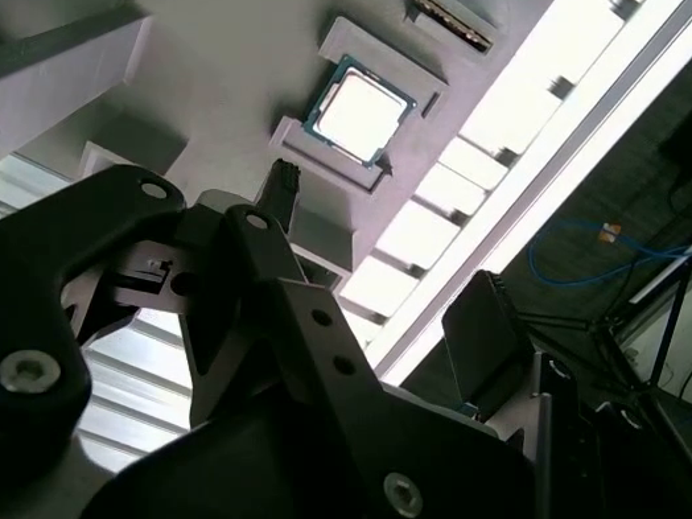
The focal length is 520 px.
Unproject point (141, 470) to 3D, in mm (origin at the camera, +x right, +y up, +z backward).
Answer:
(-24, -25, -60)

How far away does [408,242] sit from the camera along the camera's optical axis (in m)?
0.290

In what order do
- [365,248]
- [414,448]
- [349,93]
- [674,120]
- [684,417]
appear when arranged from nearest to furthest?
[414,448], [349,93], [365,248], [674,120], [684,417]

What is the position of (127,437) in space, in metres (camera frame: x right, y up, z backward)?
(-0.161, -0.131, -0.378)

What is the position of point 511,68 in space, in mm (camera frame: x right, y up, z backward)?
(76, 88, -240)

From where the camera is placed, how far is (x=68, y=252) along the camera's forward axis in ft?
0.264

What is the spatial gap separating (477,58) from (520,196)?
0.295 feet

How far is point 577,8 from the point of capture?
0.227 meters

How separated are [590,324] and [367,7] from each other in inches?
46.74

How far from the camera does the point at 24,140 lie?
160mm

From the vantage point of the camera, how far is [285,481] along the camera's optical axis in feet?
0.219

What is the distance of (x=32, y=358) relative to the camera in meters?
0.062

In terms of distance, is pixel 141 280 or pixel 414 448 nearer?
pixel 414 448

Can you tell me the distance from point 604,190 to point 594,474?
4.124 ft

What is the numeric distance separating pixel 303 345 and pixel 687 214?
4.599ft

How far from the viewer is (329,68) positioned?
233 mm

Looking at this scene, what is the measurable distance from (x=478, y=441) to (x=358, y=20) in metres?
0.190

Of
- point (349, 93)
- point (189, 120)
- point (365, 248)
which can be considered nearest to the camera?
point (349, 93)

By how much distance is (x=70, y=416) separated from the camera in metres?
0.061

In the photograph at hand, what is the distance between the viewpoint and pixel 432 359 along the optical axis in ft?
4.838

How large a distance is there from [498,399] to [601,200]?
123.2cm

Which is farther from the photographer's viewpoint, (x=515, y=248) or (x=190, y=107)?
(x=515, y=248)

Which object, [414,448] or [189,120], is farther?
[189,120]
